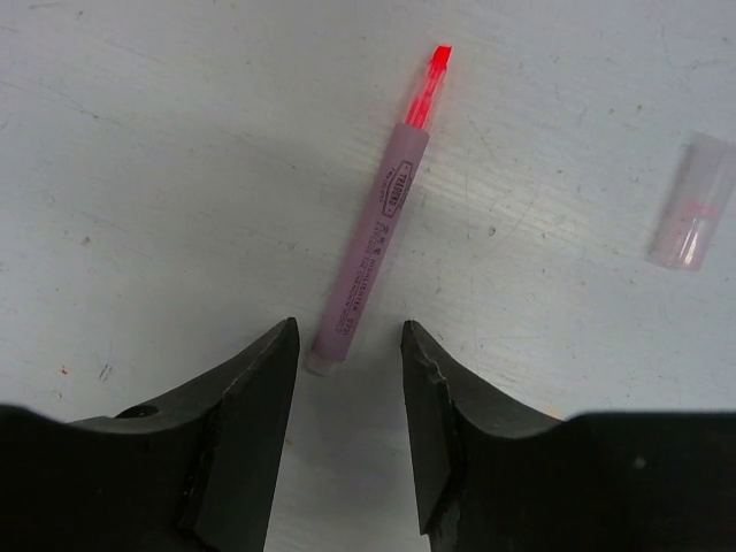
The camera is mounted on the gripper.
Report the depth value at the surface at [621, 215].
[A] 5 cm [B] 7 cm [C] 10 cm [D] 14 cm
D
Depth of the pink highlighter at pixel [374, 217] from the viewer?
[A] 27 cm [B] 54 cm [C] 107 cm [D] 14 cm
D
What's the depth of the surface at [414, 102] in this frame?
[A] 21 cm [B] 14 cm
B
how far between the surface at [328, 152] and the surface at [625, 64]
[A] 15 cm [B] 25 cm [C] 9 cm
C
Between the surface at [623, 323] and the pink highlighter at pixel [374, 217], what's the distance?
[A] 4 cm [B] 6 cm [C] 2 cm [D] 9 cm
D
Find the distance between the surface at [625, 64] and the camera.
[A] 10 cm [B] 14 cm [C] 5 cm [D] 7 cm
B
